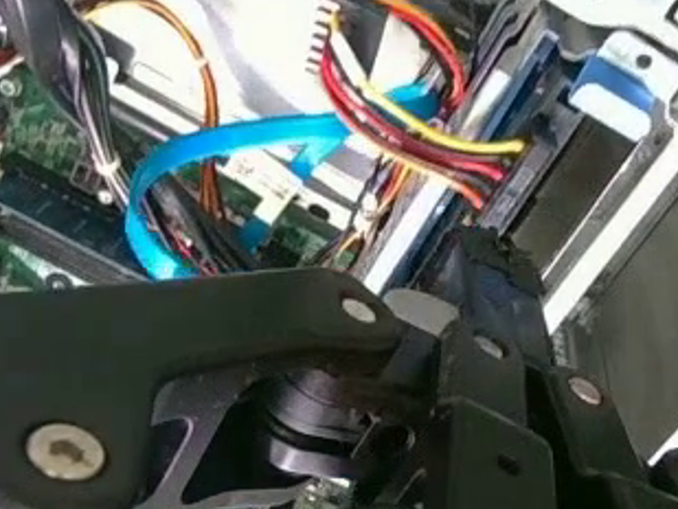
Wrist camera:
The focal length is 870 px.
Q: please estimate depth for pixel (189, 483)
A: Approximately 10.1cm
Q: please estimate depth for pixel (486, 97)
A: Approximately 18.8cm
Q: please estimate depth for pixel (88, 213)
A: Approximately 35.5cm
